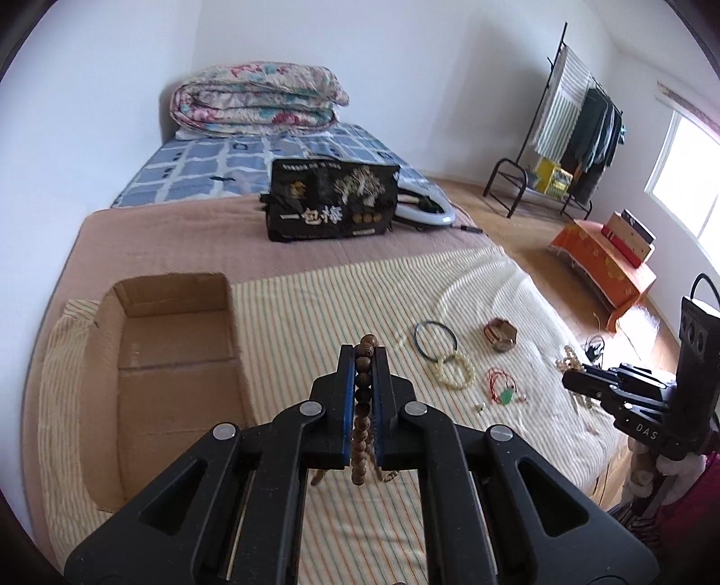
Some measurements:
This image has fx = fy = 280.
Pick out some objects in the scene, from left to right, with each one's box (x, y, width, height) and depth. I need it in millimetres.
- folded floral quilt: [170, 62, 179, 75], 872 mm
- black printed bag: [261, 159, 138, 83], 444 mm
- white bead bracelet: [435, 351, 41, 39], 355 mm
- black metal clothes rack: [482, 22, 111, 198], 1802 mm
- wristwatch: [484, 318, 34, 35], 413 mm
- red string bracelet: [487, 367, 31, 38], 344 mm

